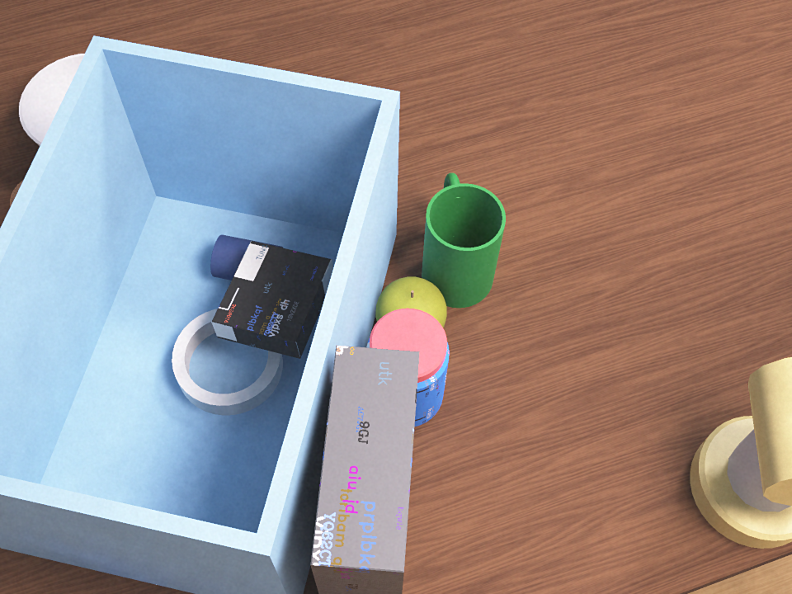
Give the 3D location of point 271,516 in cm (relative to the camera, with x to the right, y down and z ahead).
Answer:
(-7.9, 14.0, 62.2)

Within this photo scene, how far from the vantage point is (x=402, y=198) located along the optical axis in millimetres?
999

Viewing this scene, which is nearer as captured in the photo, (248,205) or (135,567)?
(135,567)

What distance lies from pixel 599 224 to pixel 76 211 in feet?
1.654

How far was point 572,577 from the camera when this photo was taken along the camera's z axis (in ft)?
2.698

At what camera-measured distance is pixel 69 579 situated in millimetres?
816

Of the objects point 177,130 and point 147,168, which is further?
point 147,168

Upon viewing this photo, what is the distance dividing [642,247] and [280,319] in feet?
1.240

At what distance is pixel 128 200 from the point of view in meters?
0.921

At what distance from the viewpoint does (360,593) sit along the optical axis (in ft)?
2.227

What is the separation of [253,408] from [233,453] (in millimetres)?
45

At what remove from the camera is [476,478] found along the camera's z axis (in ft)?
2.827

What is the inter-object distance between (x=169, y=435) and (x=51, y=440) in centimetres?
10.1

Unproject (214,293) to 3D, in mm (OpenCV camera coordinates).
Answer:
(-175, -4, 941)

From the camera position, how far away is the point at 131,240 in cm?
95.0

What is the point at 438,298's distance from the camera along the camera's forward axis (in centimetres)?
88.7

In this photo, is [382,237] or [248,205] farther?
[248,205]

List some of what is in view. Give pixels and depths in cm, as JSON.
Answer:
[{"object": "mug", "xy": [462, 228], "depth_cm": 93.8}, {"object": "box", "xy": [366, 473], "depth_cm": 63.7}]
